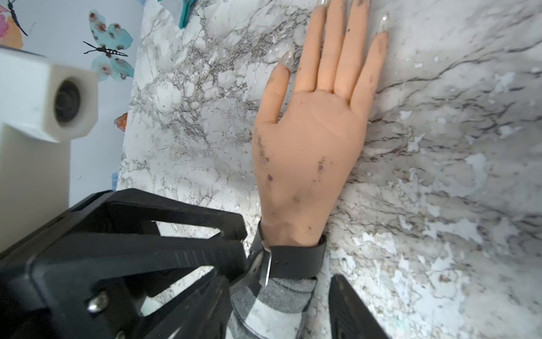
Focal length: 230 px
Along the camera's viewing axis, the spot at pixel (x=352, y=119) is 15 centimetres out.
distance from the spot at pixel (x=352, y=119) to the spot at pixel (x=31, y=329) is roughly 18 centimetres
In this image, the depth of the spot at pixel (x=89, y=242) is roughly 9 centimetres.
Subtracting the depth of the spot at pixel (x=31, y=329) from that of the spot at pixel (x=533, y=45) gives 3 centimetres.
